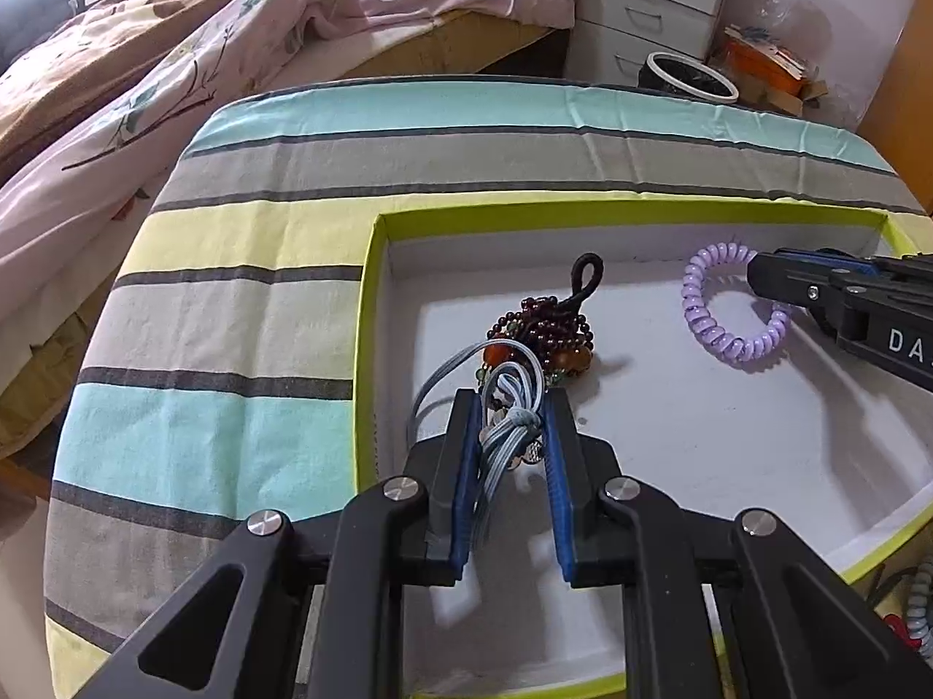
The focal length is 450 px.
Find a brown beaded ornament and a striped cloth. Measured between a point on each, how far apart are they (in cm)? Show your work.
Brown beaded ornament: pixel (554, 327), depth ≈ 14.0 cm
Striped cloth: pixel (213, 402), depth ≈ 12.6 cm
Offset in the image plane ≈ 12.0 cm
Depth offset = 14.0 − 12.6 = 1.4 cm
Total distance = √(offset in the image plane² + depth offset²) = √(12.0² + 1.4²) = 12.1 cm
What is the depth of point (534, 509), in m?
0.122
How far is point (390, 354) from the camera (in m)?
0.147
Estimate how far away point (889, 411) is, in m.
0.150
